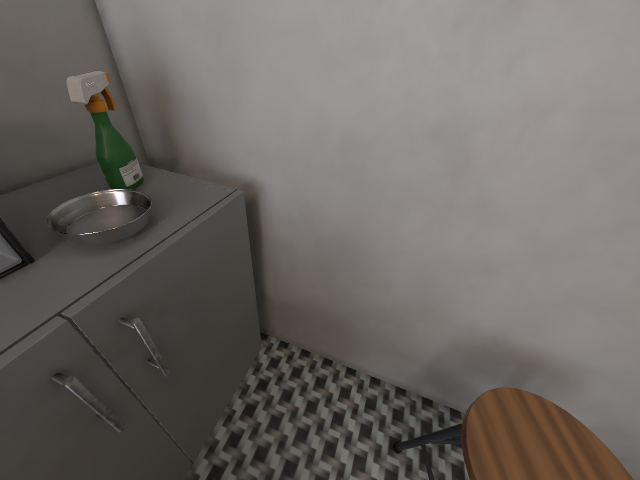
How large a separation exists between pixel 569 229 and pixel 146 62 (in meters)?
1.036

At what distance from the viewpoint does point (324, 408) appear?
3.235ft

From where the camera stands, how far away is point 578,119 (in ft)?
1.411

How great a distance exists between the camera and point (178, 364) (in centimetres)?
57.7

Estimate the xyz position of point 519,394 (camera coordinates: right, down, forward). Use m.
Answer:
(0.476, 0.369, 0.618)

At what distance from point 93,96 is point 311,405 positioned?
3.632 feet

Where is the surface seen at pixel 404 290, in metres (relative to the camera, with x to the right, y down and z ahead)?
(0.250, 0.150, 0.768)

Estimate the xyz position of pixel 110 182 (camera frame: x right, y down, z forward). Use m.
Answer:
(-0.453, -0.124, 0.560)

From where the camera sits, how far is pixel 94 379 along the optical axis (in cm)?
39.2

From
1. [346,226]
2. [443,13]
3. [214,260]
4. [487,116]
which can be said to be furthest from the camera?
[346,226]

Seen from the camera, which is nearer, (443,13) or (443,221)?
(443,13)

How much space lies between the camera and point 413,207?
615 millimetres

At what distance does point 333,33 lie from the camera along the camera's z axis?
0.480 m

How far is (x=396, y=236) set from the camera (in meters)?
0.675

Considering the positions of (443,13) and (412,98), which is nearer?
(443,13)

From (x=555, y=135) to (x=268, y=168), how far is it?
1.969ft

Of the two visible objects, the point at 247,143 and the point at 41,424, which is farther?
the point at 247,143

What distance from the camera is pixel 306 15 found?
0.479m

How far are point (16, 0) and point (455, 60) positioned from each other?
2.710 ft

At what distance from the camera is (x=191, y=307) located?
1.856ft

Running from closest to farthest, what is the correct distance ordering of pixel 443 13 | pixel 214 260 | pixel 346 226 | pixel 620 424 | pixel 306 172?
1. pixel 443 13
2. pixel 214 260
3. pixel 306 172
4. pixel 346 226
5. pixel 620 424

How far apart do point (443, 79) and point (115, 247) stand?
0.644 m

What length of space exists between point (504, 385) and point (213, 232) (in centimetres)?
100.9
